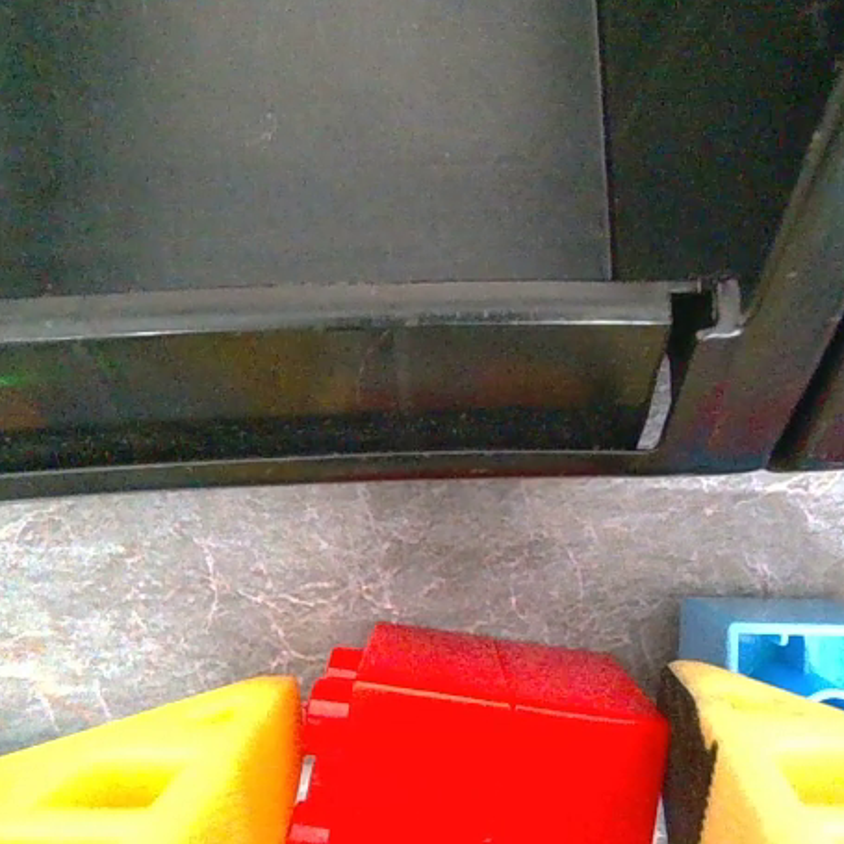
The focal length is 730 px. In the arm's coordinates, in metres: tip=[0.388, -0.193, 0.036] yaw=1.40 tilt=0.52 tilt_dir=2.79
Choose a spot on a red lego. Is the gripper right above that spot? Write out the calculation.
Red lego: pixel (485, 759)
Spot straight below the gripper: (478, 707)
Offset right in the picture ≈ -0.001 m
Offset up in the picture ≈ -0.002 m
Picture right, in the arm's axes = (cos(yaw), sin(yaw)) = (cos(1.40), sin(1.40)) = (0.170, 0.985)
Picture up, in the arm's axes = (-sin(yaw), cos(yaw)) = (-0.985, 0.170)
Move = offset right × picture right + offset up × picture up = -0.001 × (0.170, 0.985) + (-0.002) × (-0.985, 0.170) = (0.002, -0.001) m
Goal = tip + move = (0.388, -0.193) + (0.002, -0.001) = (0.390, -0.194) m
Distance to move = √(0.002² + (-0.001)²) = 0.002 m
Lined up (within 0.02 m)? 0.002 < 0.02, so yes
